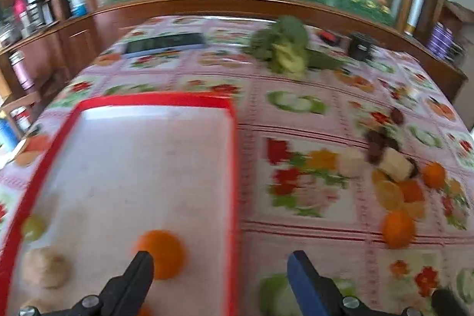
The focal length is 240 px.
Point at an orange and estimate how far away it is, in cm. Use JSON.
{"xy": [166, 249], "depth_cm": 15.0}
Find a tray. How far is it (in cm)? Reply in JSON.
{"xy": [130, 164], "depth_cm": 22.6}
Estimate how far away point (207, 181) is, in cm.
21.5
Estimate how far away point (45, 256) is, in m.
0.141
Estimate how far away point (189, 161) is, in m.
0.229
